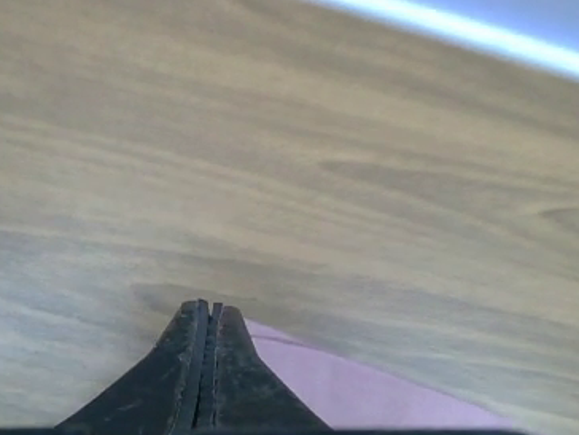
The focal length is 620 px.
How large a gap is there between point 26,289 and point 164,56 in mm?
110

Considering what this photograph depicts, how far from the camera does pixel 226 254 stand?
0.248 metres

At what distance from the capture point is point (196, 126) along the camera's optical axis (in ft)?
0.837

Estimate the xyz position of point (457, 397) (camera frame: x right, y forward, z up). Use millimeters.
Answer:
(68, 255, -73)

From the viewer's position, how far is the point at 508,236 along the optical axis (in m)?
0.272

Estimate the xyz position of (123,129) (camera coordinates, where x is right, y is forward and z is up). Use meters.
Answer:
(-0.067, 0.249, 0.035)

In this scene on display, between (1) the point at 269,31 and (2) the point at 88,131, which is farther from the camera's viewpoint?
(1) the point at 269,31

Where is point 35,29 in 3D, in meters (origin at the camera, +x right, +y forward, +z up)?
(-0.104, 0.250, 0.077)

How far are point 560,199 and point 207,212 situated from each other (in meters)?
0.153

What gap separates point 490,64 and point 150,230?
0.166 meters

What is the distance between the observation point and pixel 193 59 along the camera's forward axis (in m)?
0.260

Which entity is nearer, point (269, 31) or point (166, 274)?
point (166, 274)

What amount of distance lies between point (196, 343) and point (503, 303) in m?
0.188

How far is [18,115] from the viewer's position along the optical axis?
9.54 inches

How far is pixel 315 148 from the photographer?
0.263 metres

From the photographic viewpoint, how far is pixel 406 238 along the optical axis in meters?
0.263

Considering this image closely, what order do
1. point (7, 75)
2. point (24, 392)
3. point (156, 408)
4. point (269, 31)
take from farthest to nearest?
point (269, 31) > point (7, 75) > point (24, 392) > point (156, 408)

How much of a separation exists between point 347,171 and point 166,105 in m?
0.080

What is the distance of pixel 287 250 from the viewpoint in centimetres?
25.3

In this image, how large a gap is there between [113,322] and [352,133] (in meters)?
0.125

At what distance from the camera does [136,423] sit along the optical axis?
7.6 cm

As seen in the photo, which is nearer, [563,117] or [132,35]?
[132,35]

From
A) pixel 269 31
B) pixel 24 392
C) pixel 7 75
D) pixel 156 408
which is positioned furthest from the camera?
pixel 269 31
